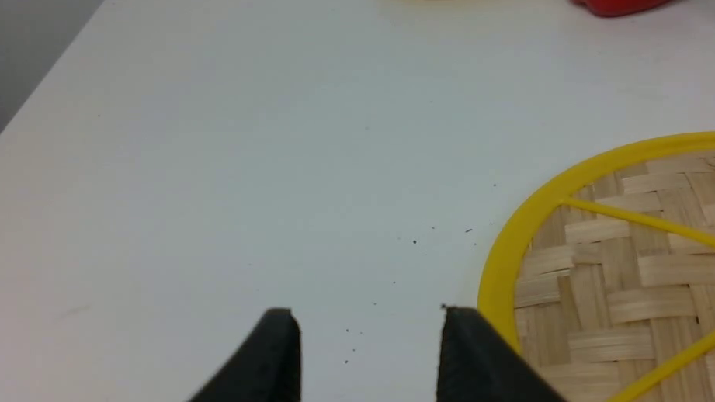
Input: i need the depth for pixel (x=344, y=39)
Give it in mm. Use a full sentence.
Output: Pixel (x=344, y=39) sits 472 mm from the camera.
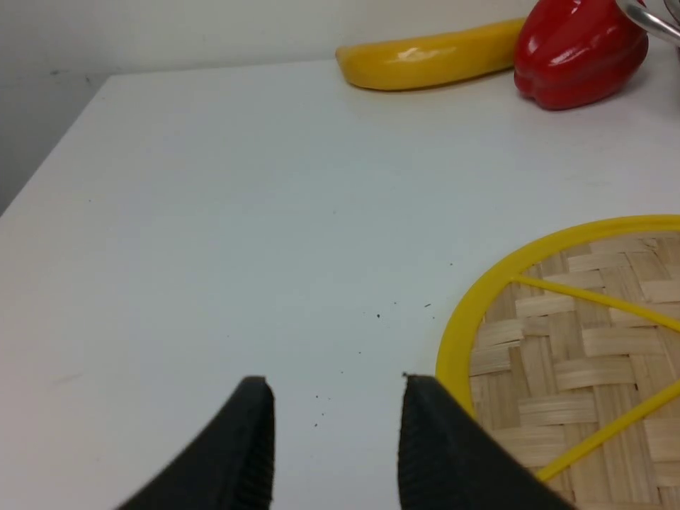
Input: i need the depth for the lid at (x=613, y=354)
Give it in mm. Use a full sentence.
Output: The lid at (x=613, y=354) sits 263 mm from the camera.
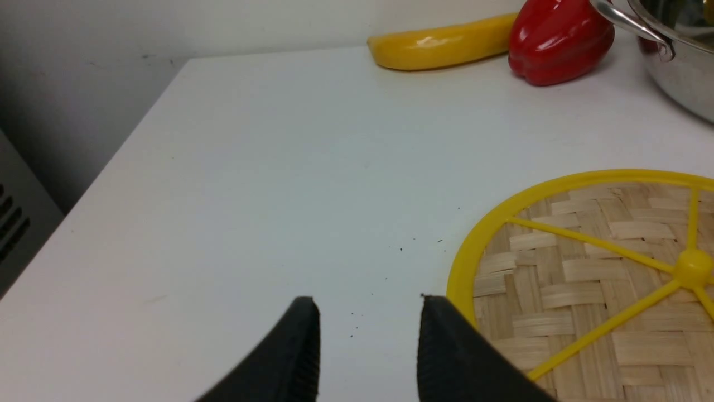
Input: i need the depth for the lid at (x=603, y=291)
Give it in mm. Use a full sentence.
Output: The lid at (x=603, y=291) sits 252 mm from the camera.
